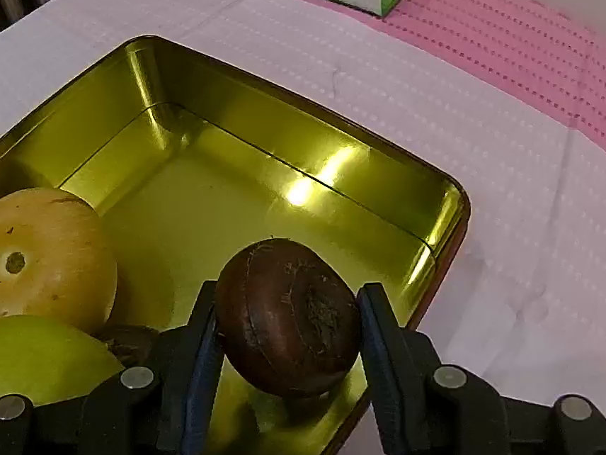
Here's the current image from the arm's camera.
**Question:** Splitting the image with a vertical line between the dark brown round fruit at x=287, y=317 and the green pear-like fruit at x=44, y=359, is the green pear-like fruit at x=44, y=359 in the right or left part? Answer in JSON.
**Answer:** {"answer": "left"}

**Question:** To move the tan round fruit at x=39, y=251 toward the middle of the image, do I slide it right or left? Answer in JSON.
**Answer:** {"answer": "right"}

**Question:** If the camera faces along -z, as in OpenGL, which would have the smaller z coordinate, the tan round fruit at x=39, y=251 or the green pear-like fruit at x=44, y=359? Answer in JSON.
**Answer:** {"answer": "the tan round fruit"}

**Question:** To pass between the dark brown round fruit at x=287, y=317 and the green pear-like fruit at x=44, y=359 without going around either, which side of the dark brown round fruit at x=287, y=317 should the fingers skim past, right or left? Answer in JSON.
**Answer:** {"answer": "left"}

